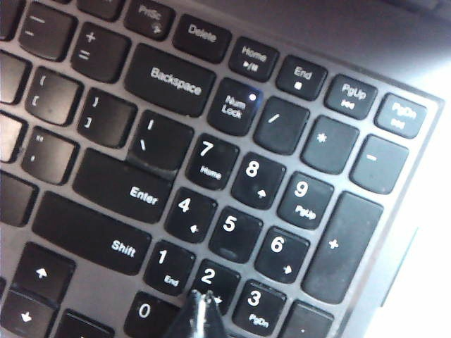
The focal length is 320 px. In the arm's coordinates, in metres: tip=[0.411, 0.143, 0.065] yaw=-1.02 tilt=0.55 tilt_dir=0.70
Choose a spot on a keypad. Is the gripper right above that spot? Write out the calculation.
Keypad: pixel (232, 183)
Where the gripper would land: (204, 282)
Error right in the picture ≈ 0.009 m
Error up in the picture ≈ 0.032 m
Picture right, in the arm's axes = (cos(yaw), sin(yaw)) = (cos(-1.02), sin(-1.02)) = (0.523, -0.852)
Picture up, in the arm's axes = (-sin(yaw), cos(yaw)) = (0.852, 0.523)
Move = error right × picture right + error up × picture up = 0.009 × (0.523, -0.852) + 0.032 × (0.852, 0.523) = (0.032, 0.009) m
Goal = tip + move = (0.411, 0.143) + (0.032, 0.009) = (0.443, 0.152) m
Distance to move = √(0.032² + 0.009²) = 0.033 m
Lined up (within 0.02 m)? 0.033 ≥ 0.02, so no
